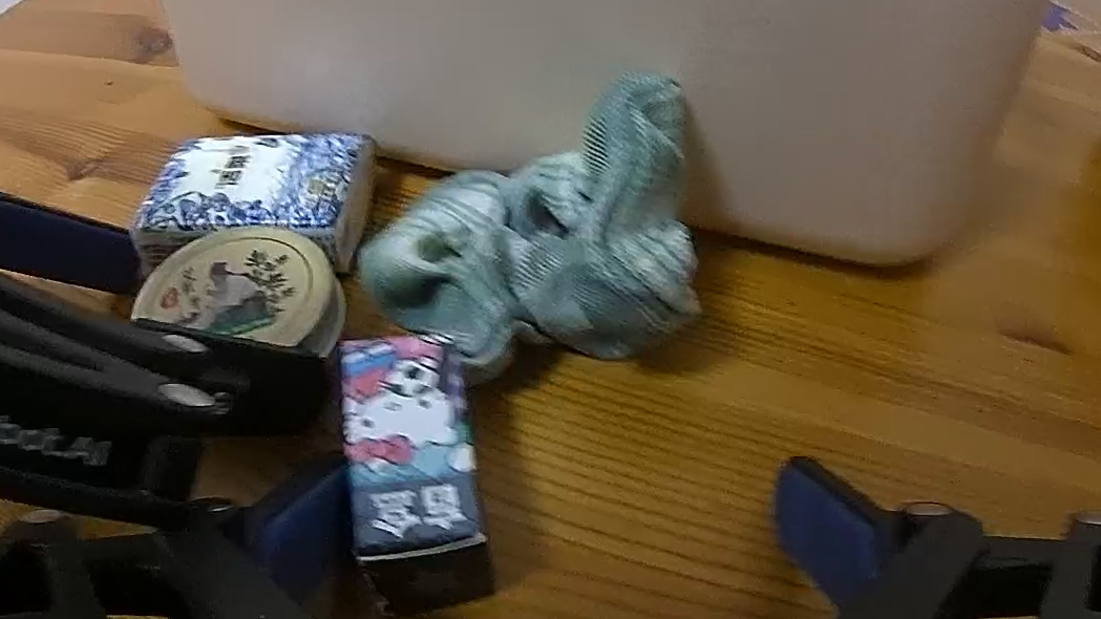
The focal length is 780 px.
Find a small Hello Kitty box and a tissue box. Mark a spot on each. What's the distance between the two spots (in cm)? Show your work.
Small Hello Kitty box: at (421, 547), depth ≈ 12.6 cm
Tissue box: at (304, 182), depth ≈ 20.4 cm
Offset across the image ≈ 8.8 cm
Depth offset = 20.4 - 12.6 = 7.8 cm
Distance = √(offset across the image² + depth offset²) = √(8.8² + 7.8²) = 11.8 cm
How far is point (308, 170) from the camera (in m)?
0.21
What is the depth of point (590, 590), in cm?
14.5
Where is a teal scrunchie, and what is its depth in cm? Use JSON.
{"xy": [573, 248], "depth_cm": 16.1}
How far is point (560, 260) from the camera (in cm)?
17.1
